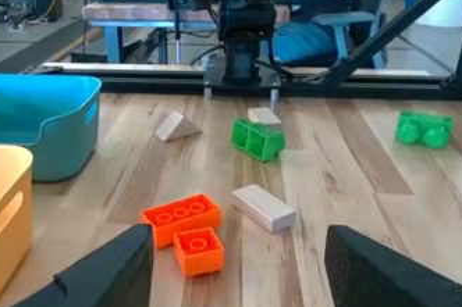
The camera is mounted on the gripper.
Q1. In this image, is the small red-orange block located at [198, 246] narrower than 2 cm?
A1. No.

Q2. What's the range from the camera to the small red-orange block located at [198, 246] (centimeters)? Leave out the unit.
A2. 36.1

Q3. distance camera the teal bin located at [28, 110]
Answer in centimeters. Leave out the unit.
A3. 58.5

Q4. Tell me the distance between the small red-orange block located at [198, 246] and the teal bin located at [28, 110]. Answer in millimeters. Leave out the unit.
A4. 346

